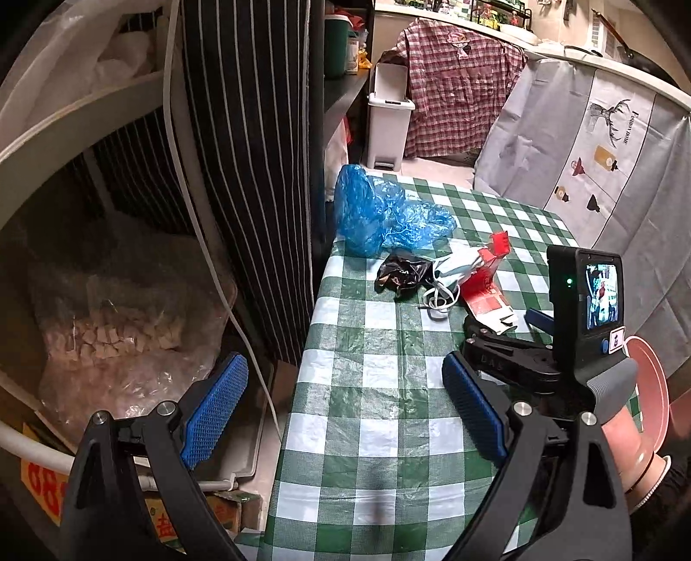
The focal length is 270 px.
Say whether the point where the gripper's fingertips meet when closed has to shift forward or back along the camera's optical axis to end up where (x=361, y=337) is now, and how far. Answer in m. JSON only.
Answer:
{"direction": "forward", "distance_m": 0.106}

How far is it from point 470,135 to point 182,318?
1392 mm

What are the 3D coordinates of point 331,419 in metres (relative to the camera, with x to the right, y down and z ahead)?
(-0.011, 0.107, 0.186)

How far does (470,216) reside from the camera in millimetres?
380

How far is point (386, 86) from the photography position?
95.0 centimetres

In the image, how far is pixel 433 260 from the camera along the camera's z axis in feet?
1.009

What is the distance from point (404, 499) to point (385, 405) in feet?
0.265

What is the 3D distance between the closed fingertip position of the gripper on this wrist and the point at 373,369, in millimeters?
98

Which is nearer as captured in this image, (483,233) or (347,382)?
(347,382)

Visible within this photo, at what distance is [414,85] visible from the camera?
2.900ft

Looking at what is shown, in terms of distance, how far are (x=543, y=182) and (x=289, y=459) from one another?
1133mm

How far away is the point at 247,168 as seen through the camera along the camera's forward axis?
0.218 metres

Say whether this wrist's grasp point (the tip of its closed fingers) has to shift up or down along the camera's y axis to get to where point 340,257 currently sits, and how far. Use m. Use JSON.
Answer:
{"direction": "up", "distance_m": 0.062}

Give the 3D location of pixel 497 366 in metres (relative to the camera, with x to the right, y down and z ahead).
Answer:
(0.109, 0.061, 0.161)

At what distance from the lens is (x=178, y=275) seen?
0.266m

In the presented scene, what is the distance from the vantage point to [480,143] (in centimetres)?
110.1

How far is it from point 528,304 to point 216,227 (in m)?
0.377

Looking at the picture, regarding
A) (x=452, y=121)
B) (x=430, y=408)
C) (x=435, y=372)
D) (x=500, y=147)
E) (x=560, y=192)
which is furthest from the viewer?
(x=452, y=121)

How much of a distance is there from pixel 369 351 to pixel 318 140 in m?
0.188

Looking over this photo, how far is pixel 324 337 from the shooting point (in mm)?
235

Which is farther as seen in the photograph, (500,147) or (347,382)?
(500,147)

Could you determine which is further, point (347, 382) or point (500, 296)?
point (500, 296)

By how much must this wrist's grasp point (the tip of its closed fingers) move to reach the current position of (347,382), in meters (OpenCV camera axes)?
(0.002, 0.049, 0.077)

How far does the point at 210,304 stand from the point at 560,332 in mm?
326

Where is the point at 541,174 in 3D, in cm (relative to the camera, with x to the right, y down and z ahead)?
(76.4, -41.7, 76.4)

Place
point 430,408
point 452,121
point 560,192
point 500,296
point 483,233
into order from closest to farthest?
1. point 430,408
2. point 500,296
3. point 483,233
4. point 560,192
5. point 452,121

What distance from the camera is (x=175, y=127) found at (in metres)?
0.168
